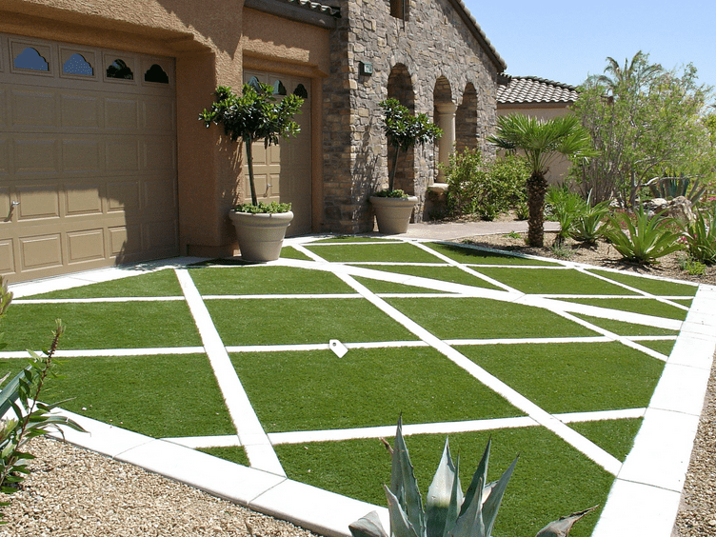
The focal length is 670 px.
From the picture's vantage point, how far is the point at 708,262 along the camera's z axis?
11587mm

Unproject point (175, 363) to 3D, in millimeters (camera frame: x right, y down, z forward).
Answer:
(-1560, 811, 5751)

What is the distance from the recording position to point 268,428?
4471 mm

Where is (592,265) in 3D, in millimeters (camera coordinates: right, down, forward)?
(4007, -57, 11545)

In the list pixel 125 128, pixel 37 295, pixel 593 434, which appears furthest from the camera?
pixel 125 128

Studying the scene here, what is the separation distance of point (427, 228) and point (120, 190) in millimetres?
7769

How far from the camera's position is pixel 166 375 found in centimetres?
543

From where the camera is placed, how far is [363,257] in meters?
11.3

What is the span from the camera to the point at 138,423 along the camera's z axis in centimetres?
447

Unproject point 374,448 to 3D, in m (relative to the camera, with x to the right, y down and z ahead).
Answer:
(0.10, 1.12, 4.20)

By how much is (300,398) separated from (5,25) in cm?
607

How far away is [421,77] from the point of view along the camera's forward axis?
1606 cm

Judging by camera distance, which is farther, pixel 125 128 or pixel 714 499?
pixel 125 128

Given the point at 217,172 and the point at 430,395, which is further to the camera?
the point at 217,172

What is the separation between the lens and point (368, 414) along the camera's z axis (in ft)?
15.6

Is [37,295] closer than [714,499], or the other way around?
[714,499]

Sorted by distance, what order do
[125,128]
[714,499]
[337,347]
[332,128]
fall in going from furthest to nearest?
[332,128] > [125,128] > [337,347] > [714,499]

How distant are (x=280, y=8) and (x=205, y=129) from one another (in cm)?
286

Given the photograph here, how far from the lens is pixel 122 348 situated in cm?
609

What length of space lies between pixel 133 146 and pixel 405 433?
7.20 m

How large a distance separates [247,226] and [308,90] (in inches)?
166

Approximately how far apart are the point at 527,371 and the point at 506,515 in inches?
97.9

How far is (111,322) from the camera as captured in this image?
6891mm
